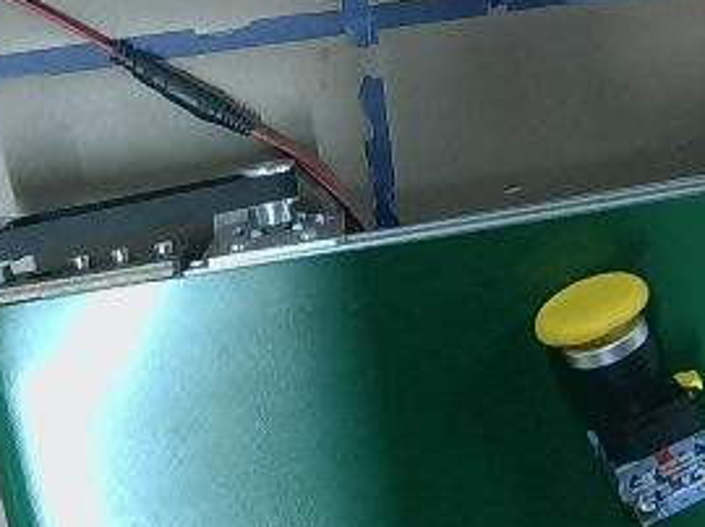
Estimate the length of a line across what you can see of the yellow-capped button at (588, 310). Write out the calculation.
True size ≈ 3.8 cm
Edges: (536, 325), (649, 294)
Apparent size = √((649 − 536)² + (325 − 294)²) = 117 px
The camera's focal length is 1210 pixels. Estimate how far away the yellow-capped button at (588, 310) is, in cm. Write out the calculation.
Depth = focal length × true size ÷ apparent size = 1210 × 3.8 ÷ 117 = 39.3 cm
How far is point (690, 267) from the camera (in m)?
0.406
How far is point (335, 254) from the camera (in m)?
0.404
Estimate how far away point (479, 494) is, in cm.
41.9
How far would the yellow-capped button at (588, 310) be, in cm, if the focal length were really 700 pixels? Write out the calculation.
Depth = focal length × true size ÷ apparent size = 700 × 3.8 ÷ 117 = 22.7 cm
